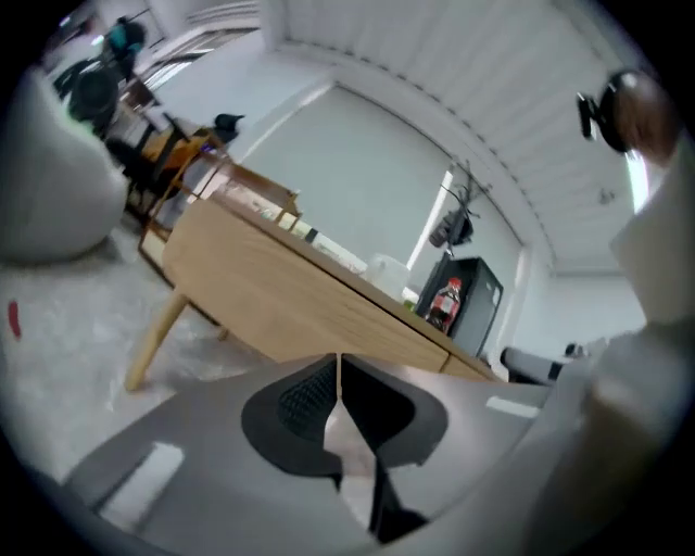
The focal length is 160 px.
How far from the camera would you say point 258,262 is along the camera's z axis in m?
0.172

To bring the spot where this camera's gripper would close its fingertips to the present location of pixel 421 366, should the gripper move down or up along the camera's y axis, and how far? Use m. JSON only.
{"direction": "down", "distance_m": 0.073}

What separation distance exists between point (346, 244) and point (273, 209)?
64.9 cm

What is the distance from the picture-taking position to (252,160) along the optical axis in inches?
47.18

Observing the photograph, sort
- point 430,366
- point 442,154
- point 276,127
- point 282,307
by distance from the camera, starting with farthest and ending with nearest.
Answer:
1. point 442,154
2. point 276,127
3. point 430,366
4. point 282,307

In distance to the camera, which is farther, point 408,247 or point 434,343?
point 408,247

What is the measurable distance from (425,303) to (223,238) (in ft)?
3.058

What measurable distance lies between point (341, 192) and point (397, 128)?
123.1 centimetres

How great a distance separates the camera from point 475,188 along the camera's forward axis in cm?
170.7

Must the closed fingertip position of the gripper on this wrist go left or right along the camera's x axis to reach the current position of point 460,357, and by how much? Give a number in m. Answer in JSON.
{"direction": "right", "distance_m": 0.170}

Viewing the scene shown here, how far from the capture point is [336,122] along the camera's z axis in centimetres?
136.9

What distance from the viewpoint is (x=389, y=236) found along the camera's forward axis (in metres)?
1.418

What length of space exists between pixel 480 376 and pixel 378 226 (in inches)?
52.65

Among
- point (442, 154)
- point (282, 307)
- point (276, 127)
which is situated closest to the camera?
point (282, 307)

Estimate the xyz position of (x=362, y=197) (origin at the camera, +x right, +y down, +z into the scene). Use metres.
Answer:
(0.161, -0.698, 1.385)

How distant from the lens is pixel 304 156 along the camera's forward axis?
4.249ft

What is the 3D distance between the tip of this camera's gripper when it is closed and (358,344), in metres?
0.083

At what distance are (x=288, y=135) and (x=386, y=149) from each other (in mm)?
1008

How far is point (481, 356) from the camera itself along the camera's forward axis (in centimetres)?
158.7

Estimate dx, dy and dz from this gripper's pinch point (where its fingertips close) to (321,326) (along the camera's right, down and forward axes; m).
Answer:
(-0.033, 0.006, 0.071)

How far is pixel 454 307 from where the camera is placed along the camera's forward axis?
1.139ft

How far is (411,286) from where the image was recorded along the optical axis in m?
1.442

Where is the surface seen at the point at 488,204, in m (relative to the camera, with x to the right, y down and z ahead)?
(2.006, -0.980, 1.748)

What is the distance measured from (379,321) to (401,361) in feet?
0.211

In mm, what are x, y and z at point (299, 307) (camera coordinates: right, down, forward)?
(-50, 37, 178)

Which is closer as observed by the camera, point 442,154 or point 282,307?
point 282,307

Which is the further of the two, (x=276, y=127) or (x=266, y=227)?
(x=276, y=127)
